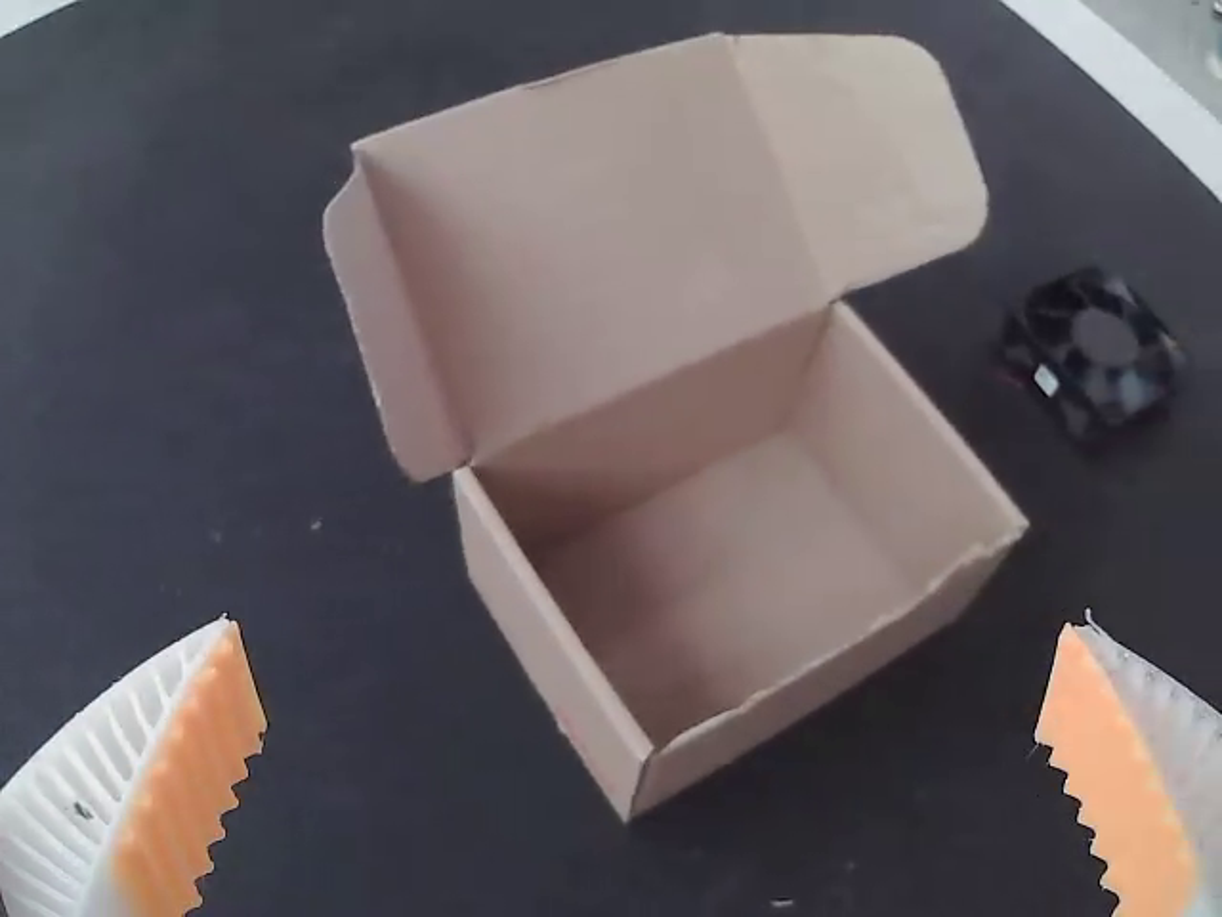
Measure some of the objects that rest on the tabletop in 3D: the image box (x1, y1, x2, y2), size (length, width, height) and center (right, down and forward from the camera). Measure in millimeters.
open cardboard box: [325, 36, 1025, 818]; [242, 220, 177]; [36, -21, 396] mm
black cooling fan: [1001, 267, 1184, 439]; [88, 87, 38]; [259, -54, 517] mm

